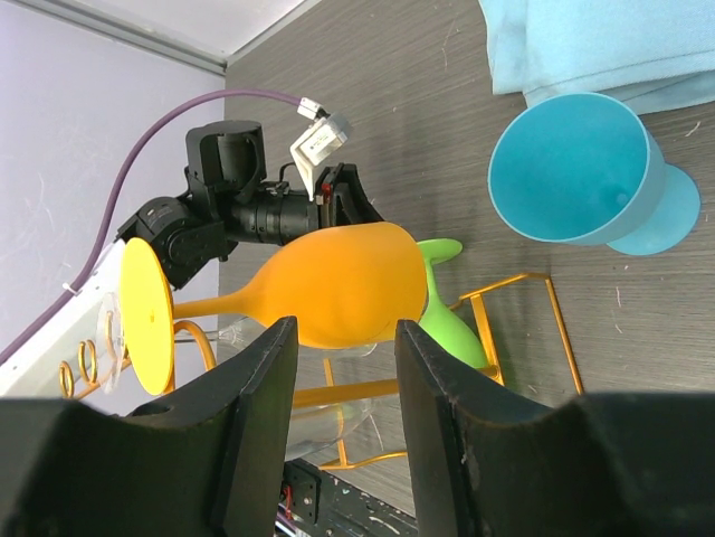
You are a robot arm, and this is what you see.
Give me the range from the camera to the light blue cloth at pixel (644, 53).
30.9 cm
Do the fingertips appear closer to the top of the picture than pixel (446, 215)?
Nope
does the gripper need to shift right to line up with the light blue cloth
Yep
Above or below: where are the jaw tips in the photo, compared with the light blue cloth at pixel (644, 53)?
Below
